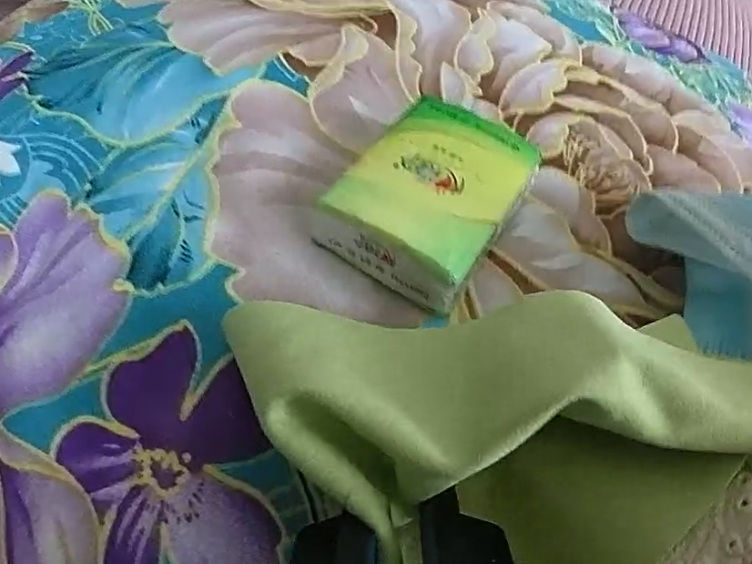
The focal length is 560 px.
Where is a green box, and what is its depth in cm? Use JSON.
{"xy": [416, 214], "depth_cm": 15.2}
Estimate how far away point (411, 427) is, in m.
0.101
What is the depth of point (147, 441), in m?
0.129
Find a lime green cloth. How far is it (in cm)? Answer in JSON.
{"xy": [638, 448], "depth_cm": 10.6}
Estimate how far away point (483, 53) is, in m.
0.233
